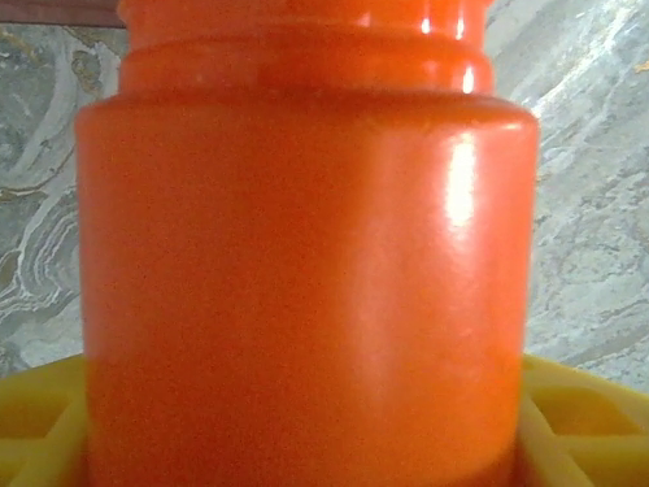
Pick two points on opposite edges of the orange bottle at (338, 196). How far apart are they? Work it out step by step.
Actual size ≈ 5.3 cm
Endpoints: (79, 196), (532, 196)
Size in pixels = 532 - 79 = 453 px
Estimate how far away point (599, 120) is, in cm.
11.0
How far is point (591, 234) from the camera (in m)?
0.122
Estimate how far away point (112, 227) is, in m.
0.056
